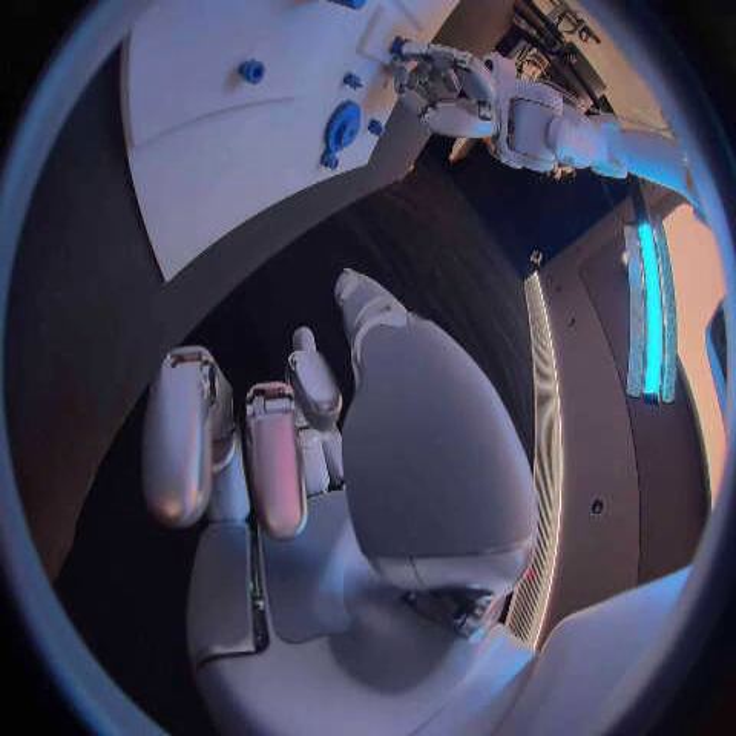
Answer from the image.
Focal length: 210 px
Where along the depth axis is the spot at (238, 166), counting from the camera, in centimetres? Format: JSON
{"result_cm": 13.7}

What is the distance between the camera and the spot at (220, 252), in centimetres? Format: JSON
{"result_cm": 20.6}

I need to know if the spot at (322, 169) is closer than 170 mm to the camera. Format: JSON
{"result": false}

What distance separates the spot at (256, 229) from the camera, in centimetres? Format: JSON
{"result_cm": 24.3}

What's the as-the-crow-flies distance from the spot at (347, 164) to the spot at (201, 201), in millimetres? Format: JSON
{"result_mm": 267}

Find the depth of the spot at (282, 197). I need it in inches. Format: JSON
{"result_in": 9.0}

